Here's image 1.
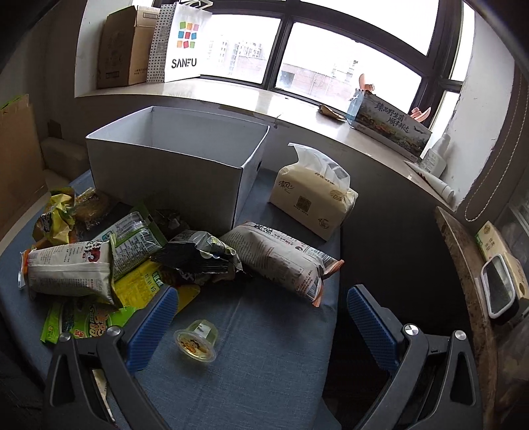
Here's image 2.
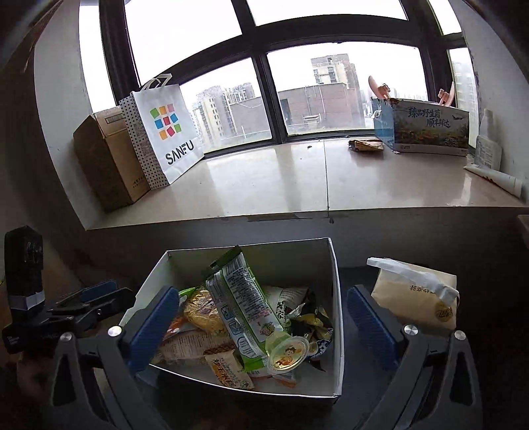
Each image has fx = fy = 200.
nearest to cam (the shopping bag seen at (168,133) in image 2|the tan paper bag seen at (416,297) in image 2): The tan paper bag.
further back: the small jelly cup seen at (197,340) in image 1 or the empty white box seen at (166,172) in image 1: The empty white box.
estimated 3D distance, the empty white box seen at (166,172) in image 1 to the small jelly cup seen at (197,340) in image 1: 208mm.
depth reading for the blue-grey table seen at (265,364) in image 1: 190mm.
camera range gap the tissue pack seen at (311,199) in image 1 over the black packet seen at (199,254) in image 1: 130mm.
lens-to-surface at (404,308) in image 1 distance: 664mm.
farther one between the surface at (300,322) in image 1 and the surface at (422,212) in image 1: The surface at (422,212) in image 1.
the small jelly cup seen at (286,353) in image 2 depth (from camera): 194mm.
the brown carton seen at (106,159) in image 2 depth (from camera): 553mm.
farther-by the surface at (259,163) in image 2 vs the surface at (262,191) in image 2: 183mm.
